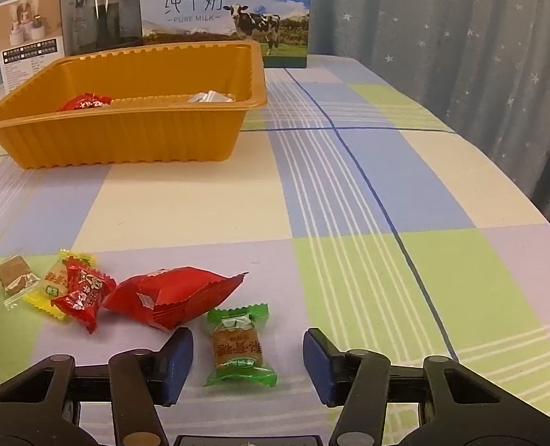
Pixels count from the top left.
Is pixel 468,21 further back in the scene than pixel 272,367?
yes
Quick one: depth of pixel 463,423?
0.056 m
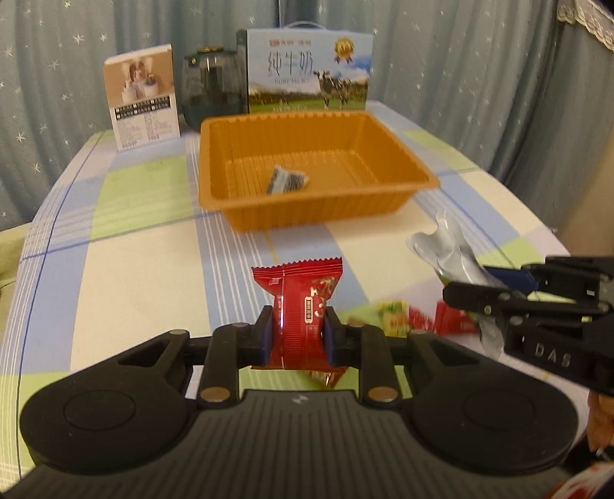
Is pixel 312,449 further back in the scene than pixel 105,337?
no
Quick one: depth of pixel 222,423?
0.049 m
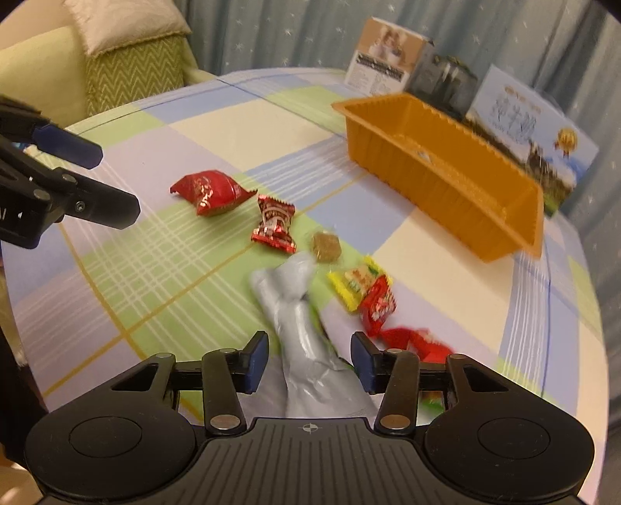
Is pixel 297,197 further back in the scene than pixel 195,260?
yes
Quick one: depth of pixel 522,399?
0.055 m
